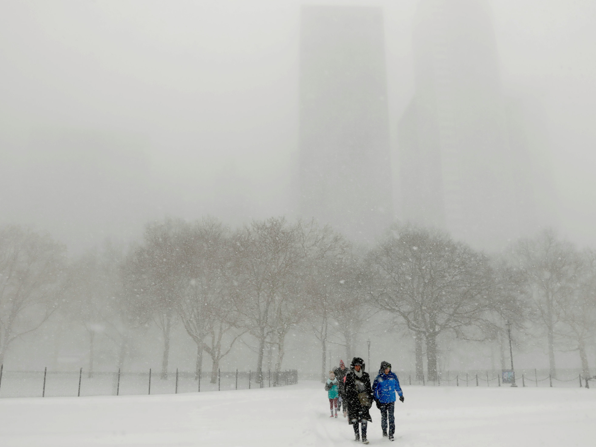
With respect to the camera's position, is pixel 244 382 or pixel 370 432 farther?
pixel 244 382

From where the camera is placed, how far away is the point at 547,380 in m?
45.7

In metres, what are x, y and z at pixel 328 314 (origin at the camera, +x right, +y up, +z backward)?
(2.75, -8.15, -41.88)

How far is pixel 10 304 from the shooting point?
51177 millimetres

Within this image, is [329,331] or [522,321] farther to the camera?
[329,331]

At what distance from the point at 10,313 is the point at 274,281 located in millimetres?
29453

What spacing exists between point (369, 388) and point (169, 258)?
107 ft

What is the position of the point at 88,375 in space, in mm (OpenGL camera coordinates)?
(-20766, -15142, -47638)

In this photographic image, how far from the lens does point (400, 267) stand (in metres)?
42.5

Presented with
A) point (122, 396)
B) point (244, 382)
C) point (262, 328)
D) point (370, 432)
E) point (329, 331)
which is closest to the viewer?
point (370, 432)

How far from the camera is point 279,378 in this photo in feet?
129

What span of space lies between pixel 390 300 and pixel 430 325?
4070 mm

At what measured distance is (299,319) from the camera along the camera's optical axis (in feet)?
126

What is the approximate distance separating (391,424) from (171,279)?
32432 mm

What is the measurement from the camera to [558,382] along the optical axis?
41666mm

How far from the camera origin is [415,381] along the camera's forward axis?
160ft

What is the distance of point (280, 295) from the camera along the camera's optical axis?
41307 mm

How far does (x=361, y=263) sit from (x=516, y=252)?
19648mm

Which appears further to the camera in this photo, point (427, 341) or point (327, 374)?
point (327, 374)

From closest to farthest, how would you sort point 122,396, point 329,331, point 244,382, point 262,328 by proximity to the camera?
point 122,396
point 262,328
point 244,382
point 329,331

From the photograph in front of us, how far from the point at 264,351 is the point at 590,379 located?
37.6 m

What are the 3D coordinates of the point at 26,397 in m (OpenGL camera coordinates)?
(-11.99, -7.73, -21.30)

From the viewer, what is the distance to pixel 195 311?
4335 centimetres
